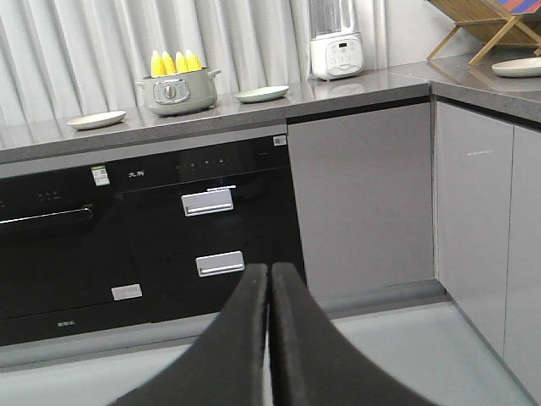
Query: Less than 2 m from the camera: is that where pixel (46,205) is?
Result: yes
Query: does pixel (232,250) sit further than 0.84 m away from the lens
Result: yes
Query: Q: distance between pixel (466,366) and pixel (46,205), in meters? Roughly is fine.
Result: 1.4 m
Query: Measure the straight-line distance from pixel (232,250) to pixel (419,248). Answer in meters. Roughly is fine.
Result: 0.7 m
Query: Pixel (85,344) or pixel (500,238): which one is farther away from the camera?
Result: pixel (85,344)
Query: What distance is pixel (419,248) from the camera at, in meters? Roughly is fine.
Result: 1.5 m
